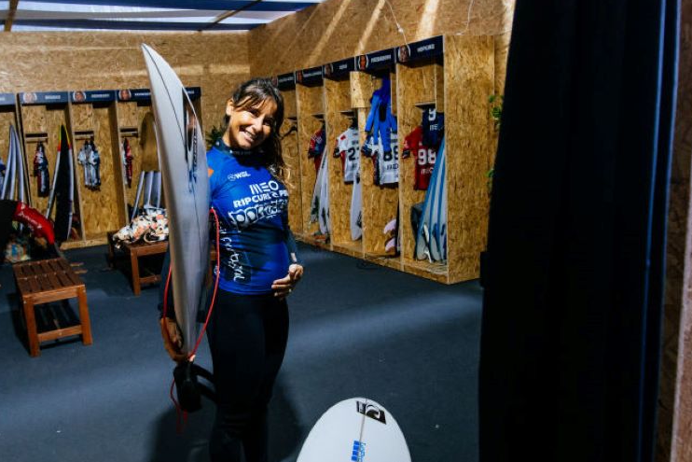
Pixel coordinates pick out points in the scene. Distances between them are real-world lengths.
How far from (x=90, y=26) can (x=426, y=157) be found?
4444 millimetres

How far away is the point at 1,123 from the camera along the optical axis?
6.19 m

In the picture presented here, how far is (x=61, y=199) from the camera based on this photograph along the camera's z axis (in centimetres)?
627

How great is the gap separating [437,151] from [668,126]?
3.85 m

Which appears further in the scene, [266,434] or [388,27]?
[388,27]

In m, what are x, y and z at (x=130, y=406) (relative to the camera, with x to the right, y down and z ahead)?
(-1.11, 0.89, 2.79)

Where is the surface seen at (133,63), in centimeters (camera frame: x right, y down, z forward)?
(-277, -218, 668)

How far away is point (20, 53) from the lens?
6084 mm

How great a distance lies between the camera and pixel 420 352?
3246 millimetres

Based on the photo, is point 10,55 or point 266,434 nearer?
point 266,434

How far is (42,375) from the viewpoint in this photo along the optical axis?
3161 millimetres

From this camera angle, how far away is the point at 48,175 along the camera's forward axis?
6.29 m

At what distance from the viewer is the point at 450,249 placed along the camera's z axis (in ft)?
14.6

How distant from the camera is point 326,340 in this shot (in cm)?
348

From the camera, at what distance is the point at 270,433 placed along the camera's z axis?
251cm

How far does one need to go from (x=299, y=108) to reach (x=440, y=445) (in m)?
4.32

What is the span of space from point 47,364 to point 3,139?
164 inches

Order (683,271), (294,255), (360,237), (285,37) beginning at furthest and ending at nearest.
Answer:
(285,37) → (360,237) → (294,255) → (683,271)

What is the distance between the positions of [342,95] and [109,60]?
3195 mm

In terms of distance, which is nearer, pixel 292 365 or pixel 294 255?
pixel 294 255

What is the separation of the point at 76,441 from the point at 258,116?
1873 millimetres

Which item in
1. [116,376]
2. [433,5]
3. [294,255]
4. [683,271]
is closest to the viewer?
[683,271]

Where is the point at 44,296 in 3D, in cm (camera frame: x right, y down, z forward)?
(-186, 39, 327)
